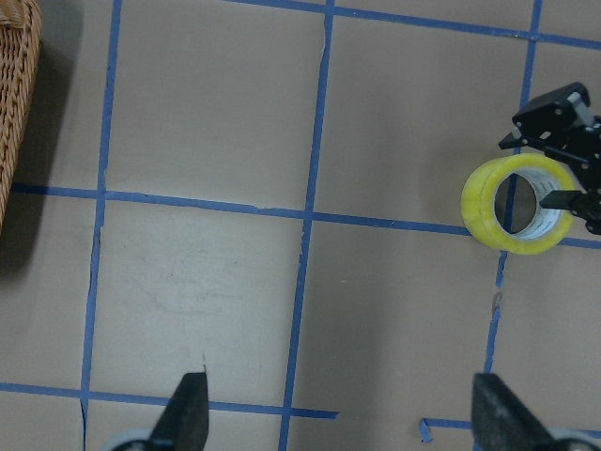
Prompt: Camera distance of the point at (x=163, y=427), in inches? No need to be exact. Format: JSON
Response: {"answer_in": 4}

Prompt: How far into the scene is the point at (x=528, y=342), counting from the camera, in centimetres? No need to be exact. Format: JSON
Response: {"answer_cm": 54}

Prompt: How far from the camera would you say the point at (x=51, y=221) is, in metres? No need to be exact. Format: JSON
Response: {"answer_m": 0.50}

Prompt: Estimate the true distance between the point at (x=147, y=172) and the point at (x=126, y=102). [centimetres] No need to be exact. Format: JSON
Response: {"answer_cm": 8}

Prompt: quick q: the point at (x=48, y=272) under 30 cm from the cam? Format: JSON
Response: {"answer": false}

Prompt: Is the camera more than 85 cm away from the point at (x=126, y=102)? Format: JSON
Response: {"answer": false}

